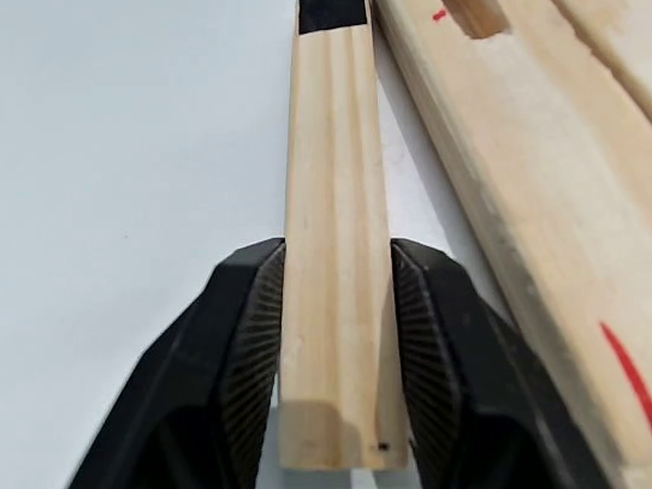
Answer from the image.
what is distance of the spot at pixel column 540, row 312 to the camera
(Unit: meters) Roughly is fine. It's about 0.08 m away.
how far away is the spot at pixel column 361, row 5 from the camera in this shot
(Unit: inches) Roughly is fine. Around 5 in.
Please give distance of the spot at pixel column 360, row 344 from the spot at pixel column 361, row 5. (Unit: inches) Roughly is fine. Approximately 5 in.
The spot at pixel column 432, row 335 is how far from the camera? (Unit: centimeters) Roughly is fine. I'd say 6 cm.
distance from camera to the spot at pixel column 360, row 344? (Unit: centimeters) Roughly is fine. The depth is 8 cm.
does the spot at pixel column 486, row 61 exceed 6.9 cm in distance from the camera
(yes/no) Yes.
